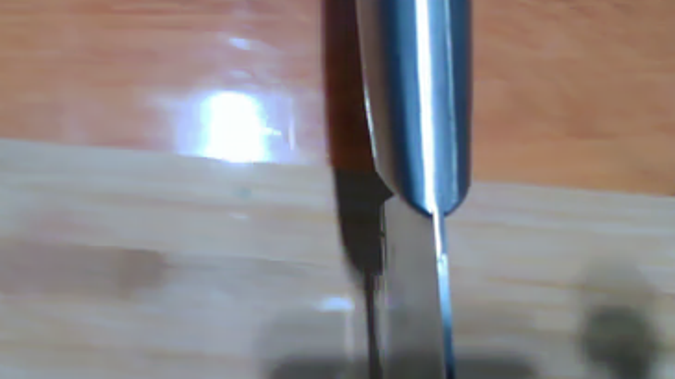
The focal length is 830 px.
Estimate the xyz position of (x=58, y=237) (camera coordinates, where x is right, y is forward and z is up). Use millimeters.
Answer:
(-103, 300, -18)

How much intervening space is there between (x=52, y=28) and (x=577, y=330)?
0.751ft

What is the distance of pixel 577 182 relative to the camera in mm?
334

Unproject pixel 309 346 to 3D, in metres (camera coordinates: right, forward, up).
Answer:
(-0.010, 0.305, -0.058)

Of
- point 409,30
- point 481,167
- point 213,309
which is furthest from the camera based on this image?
point 481,167

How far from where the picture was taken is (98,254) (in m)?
0.301

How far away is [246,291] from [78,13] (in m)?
0.127

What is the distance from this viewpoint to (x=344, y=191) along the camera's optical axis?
31.0cm

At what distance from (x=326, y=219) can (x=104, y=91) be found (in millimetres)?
100

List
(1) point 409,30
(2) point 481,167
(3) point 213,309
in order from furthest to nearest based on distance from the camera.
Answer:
1. (2) point 481,167
2. (3) point 213,309
3. (1) point 409,30

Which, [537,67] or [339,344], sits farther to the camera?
[537,67]

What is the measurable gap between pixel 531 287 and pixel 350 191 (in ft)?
0.246

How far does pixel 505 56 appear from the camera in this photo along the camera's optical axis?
1.102 ft

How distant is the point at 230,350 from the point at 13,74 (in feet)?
0.446

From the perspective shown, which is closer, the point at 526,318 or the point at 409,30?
the point at 409,30

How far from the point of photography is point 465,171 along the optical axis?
0.169 m

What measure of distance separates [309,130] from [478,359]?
0.351ft

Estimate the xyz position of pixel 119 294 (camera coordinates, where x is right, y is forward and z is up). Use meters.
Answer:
(-0.080, 0.300, -0.039)

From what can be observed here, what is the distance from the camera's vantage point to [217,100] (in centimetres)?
32.4

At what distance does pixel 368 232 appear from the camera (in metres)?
0.310

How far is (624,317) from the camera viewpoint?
0.315 m

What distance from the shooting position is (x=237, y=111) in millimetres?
325

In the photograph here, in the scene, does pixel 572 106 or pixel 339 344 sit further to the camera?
pixel 572 106
